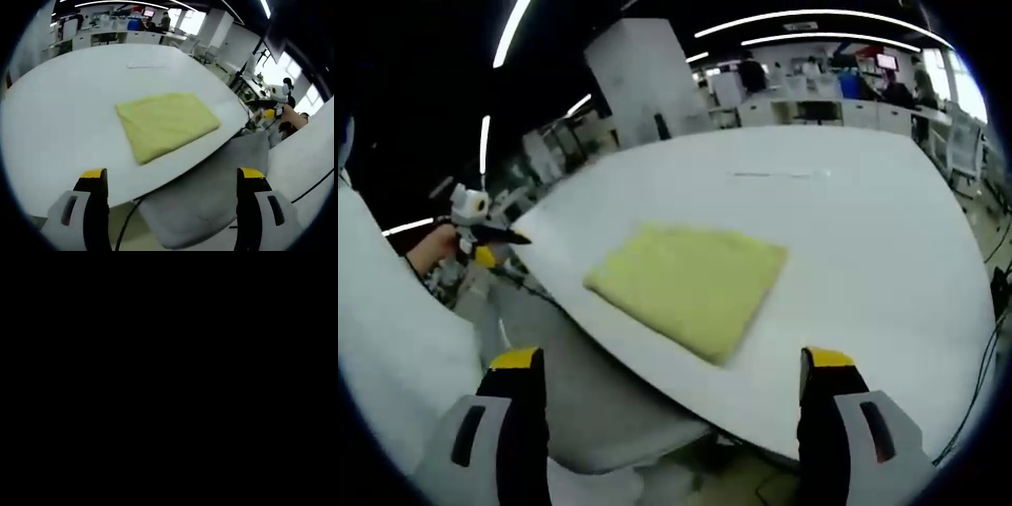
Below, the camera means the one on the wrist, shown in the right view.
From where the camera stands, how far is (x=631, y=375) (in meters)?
0.28

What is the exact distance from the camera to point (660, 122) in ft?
8.38

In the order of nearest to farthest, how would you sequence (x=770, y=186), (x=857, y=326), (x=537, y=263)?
1. (x=857, y=326)
2. (x=770, y=186)
3. (x=537, y=263)

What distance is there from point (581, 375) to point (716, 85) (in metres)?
2.80

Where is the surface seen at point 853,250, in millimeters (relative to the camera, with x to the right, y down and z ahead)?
(298, -5, 280)

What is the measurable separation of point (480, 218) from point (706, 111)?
9.027 feet

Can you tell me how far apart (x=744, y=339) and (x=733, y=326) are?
24 millimetres

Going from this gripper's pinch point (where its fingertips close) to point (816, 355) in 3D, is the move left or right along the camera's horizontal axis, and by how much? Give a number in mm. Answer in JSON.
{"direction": "right", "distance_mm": 59}

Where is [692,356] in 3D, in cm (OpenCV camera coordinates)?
(2.7, 13.5, 27.3)

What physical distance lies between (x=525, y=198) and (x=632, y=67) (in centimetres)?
397.0

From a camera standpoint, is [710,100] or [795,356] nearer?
[795,356]

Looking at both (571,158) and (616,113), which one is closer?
(616,113)

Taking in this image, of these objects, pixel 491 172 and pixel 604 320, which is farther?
pixel 491 172

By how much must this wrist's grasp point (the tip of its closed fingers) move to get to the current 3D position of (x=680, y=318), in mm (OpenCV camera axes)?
(2, 37, 185)

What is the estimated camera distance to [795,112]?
238.2 centimetres

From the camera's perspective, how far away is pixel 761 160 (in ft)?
2.11

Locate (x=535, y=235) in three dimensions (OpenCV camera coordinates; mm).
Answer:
(-667, -88, 951)

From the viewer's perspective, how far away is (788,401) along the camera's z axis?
18.0 centimetres

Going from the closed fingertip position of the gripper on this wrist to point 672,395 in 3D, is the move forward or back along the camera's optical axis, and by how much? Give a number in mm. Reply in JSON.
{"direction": "forward", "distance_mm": 110}

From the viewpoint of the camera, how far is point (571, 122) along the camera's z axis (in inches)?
170.14

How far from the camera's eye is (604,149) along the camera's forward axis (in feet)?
15.59

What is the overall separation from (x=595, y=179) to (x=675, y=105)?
2068 mm

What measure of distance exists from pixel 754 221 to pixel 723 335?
0.26 m

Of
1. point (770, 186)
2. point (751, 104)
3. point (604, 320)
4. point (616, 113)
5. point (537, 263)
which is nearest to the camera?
point (604, 320)

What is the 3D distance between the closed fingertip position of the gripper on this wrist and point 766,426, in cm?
16.2

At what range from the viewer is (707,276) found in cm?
35.8

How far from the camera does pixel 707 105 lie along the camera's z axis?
231.5cm
